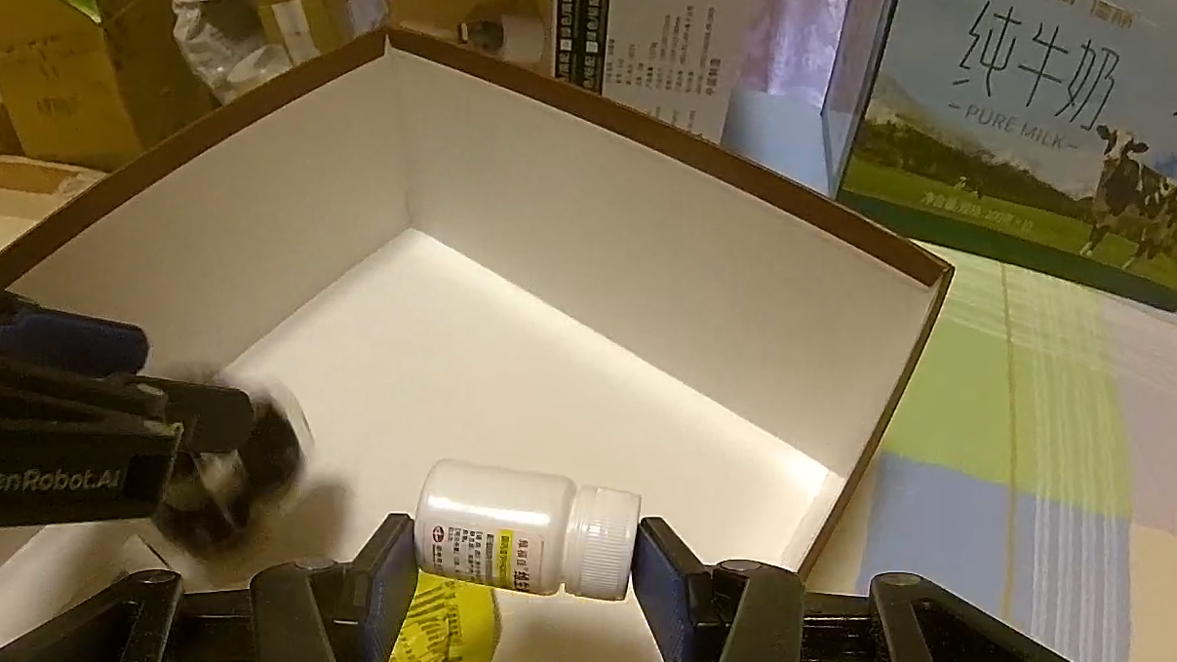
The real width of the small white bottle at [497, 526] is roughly 2 centimeters.
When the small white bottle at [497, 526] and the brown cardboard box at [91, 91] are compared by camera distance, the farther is the brown cardboard box.
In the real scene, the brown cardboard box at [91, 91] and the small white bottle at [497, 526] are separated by 94 centimeters, point to point.
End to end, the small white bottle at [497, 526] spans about 4 centimeters.
